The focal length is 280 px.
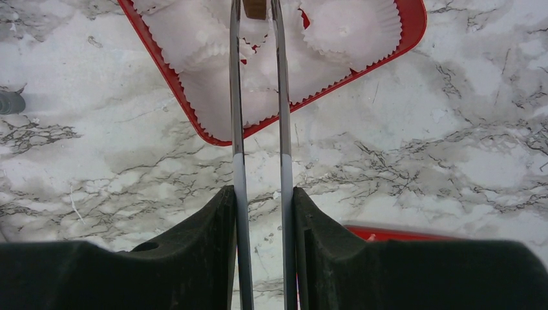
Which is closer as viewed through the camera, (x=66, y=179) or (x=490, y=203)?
(x=66, y=179)

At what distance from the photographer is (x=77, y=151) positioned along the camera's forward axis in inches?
9.99

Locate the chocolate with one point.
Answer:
[255, 8]

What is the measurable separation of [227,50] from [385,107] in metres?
0.155

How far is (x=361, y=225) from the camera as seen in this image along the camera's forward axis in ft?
0.981

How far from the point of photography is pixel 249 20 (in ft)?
0.733

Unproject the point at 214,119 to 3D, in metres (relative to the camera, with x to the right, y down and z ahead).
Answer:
(-0.054, -0.033, 0.249)

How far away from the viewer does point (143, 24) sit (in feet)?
0.686

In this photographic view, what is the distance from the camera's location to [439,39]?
0.840ft

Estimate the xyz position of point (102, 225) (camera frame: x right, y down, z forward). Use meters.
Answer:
(-0.171, 0.068, 0.274)

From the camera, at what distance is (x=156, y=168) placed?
0.866 ft

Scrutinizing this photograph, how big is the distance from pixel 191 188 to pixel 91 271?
9.65 inches

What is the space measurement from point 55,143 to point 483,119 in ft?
1.346

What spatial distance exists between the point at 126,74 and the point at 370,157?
0.783 ft

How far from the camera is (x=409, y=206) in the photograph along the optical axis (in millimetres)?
298

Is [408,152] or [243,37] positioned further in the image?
[408,152]

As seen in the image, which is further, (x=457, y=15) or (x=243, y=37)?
(x=457, y=15)

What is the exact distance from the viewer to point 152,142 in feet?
0.845
